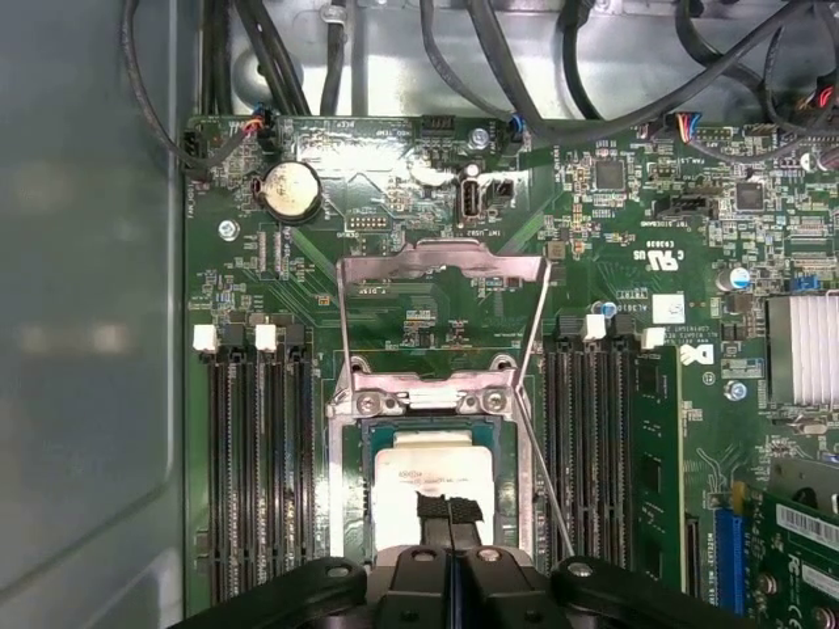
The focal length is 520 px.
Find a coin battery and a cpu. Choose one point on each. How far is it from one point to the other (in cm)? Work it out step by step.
Coin battery: at (291, 190), depth ≈ 19.0 cm
Cpu: at (428, 465), depth ≈ 18.8 cm
Difference in the image plane ≈ 11.2 cm
Depth difference = 19.0 − 18.8 = 0.2 cm
Total distance = √(difference in the image plane² + depth difference²) = √(11.2² + 0.2²) = 11.2 cm
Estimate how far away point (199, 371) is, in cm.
18.9
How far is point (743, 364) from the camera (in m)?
0.206
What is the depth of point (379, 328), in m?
0.197
